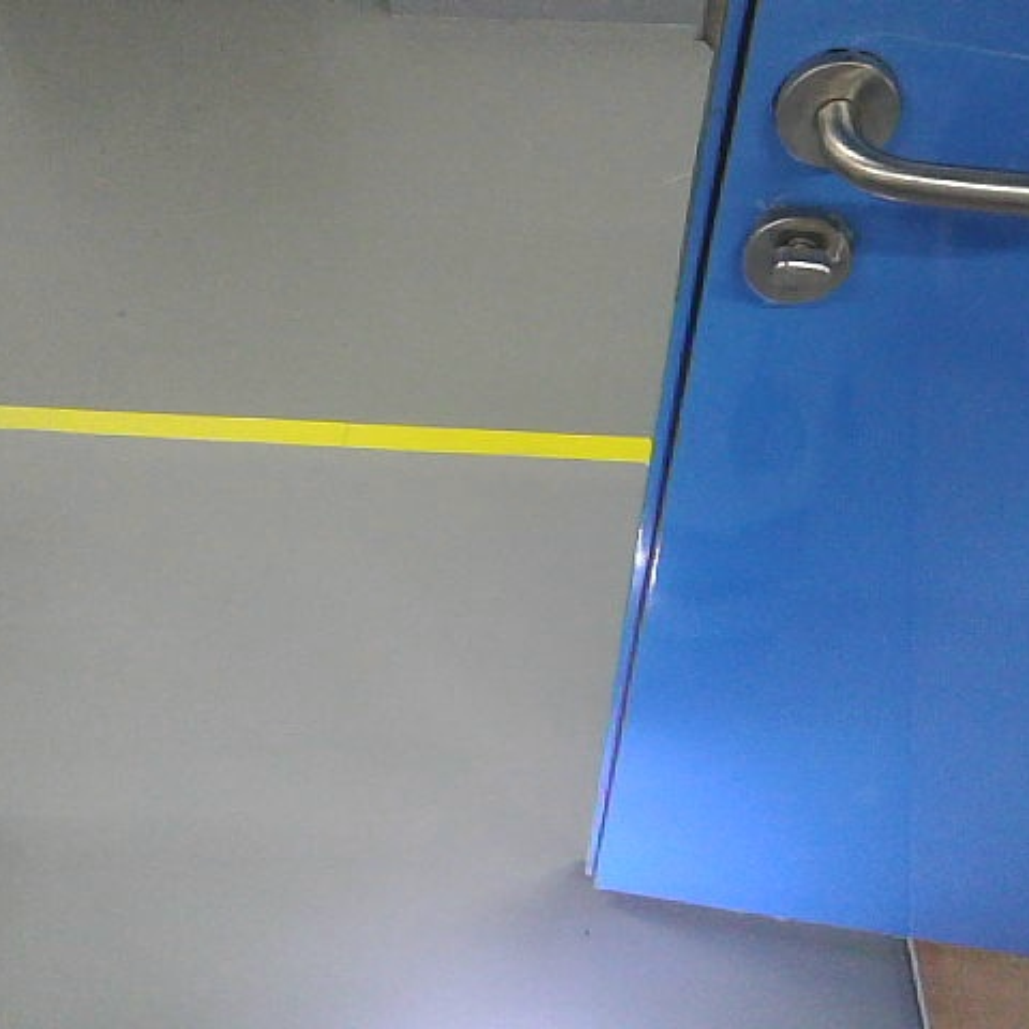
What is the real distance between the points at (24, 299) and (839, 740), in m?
1.737
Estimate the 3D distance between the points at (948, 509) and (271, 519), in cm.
117.4
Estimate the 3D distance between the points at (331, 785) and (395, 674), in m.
0.181
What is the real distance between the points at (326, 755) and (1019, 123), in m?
1.143
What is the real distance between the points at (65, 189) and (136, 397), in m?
0.797
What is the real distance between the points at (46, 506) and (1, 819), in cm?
53.8
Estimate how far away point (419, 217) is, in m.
2.121
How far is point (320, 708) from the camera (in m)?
1.449
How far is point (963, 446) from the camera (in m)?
0.630
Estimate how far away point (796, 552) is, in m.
0.721
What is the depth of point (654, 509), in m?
0.728
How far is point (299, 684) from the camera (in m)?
1.460
